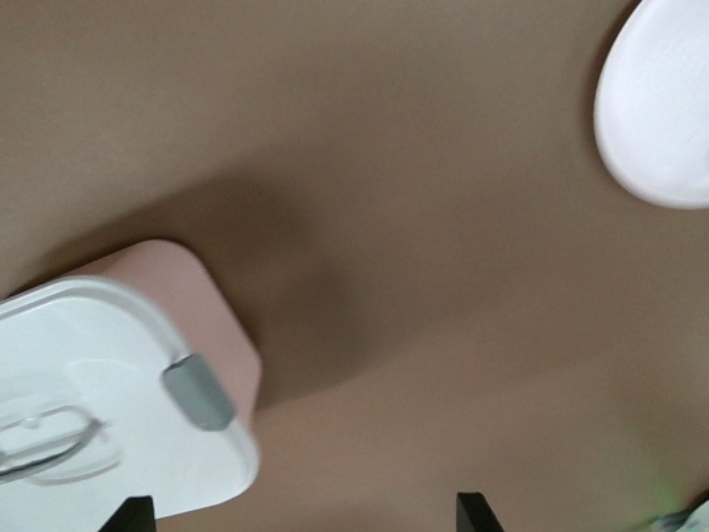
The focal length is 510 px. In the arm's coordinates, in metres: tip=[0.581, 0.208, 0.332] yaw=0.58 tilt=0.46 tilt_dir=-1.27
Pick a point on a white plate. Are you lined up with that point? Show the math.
White plate: at (678, 86)
Spot straight below the gripper: (373, 185)
Error right in the image ≈ 0.228 m
Error up in the image ≈ 0.083 m
Image right, in the arm's axes = (cos(yaw), sin(yaw)) = (cos(0.58), sin(0.58)) = (0.836, 0.548)
Image up, in the arm's axes = (-sin(yaw), cos(yaw)) = (-0.548, 0.836)
Move = error right · image right + error up · image up = 0.228 · (0.836, 0.548) + 0.083 · (-0.548, 0.836) = (0.145, 0.194) m
Goal = tip + move = (0.581, 0.208) + (0.145, 0.194) = (0.726, 0.402) m
Length of the move = √(0.145² + 0.194²) = 0.242 m
Lined up (within 0.02 m)? 0.242 ≥ 0.02, so no
